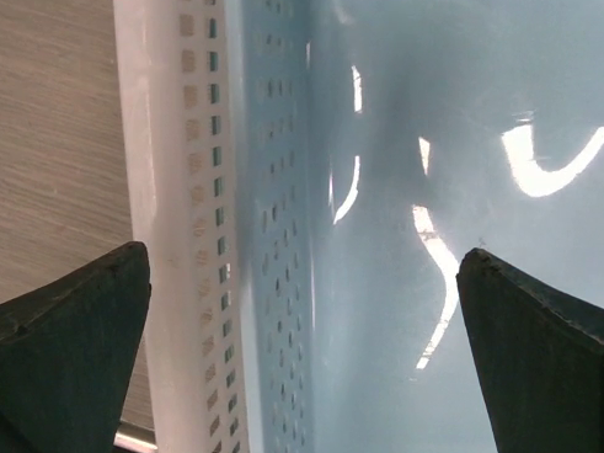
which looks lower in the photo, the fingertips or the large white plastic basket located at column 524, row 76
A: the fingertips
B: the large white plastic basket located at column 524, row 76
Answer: A: the fingertips
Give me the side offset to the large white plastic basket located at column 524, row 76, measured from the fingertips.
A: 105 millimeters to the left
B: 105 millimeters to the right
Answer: B: 105 millimeters to the right
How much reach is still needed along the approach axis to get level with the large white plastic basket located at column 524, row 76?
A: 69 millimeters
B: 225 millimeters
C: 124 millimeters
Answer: C: 124 millimeters
